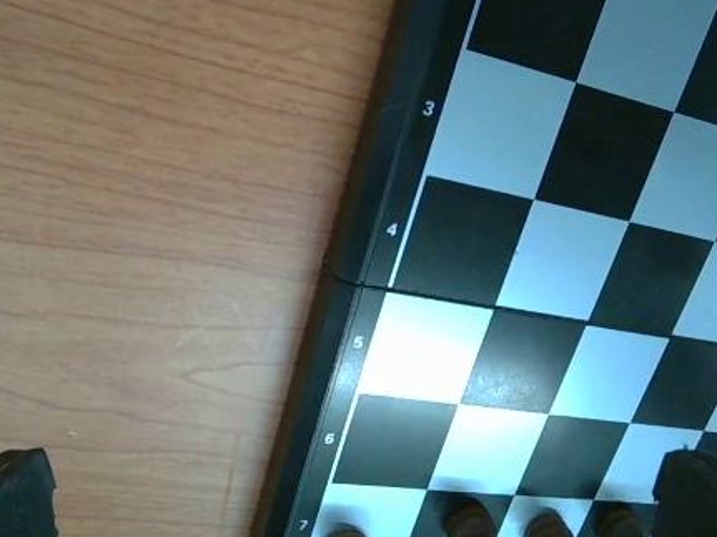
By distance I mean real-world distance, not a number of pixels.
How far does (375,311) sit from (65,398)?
9.1 centimetres

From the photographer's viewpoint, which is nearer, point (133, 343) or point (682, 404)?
point (133, 343)

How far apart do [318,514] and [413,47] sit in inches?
5.41

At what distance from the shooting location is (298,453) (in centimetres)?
19.0

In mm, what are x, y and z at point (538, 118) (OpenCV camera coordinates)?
(46, -38, 166)

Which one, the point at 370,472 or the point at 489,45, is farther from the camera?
the point at 370,472

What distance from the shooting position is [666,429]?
21.9cm

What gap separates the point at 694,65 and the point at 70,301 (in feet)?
0.579

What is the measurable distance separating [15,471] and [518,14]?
0.456 ft

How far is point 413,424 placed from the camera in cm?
19.4

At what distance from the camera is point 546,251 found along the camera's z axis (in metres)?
0.181

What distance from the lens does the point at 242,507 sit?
0.211 m

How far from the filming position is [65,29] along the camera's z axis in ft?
0.482

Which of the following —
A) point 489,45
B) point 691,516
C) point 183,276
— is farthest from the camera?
point 183,276

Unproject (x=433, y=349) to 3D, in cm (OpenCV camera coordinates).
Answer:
(2.1, 2.3, 18.5)

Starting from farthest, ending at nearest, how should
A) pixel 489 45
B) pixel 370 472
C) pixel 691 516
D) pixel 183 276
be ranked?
1. pixel 370 472
2. pixel 183 276
3. pixel 489 45
4. pixel 691 516

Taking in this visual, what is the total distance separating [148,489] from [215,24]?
13.8 cm

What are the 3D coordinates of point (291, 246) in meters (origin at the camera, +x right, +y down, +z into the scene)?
(-0.018, -0.006, 0.181)

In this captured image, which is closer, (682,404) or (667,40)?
(667,40)

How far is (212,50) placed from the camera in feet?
0.513

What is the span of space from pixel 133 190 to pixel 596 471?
0.563 feet

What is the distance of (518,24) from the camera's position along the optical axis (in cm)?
15.5

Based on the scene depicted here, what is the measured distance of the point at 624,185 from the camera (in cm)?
17.9
